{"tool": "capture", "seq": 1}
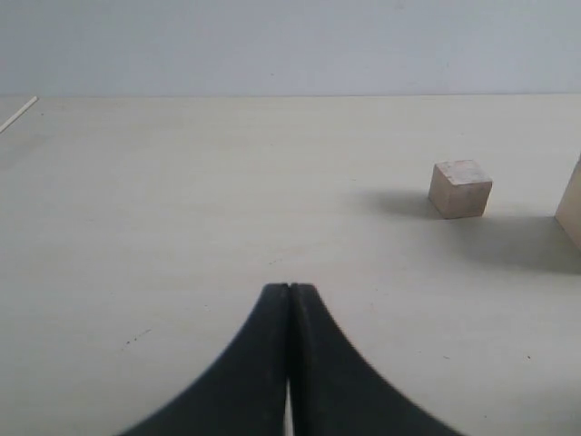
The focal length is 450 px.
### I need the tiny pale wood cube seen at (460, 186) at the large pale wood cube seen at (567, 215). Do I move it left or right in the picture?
Right.

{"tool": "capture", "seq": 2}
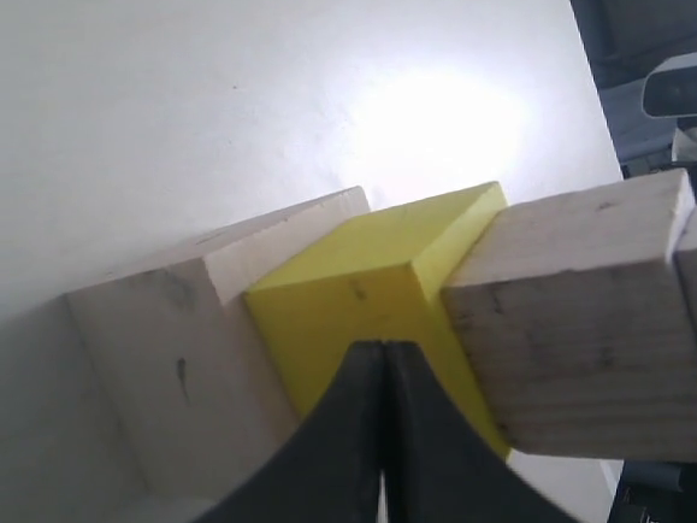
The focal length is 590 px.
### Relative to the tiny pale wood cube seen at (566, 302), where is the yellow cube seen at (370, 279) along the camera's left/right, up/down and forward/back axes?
4 centimetres to the left / 0 centimetres up / 2 centimetres forward.

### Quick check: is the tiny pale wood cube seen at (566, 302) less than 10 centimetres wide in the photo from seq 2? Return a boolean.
True

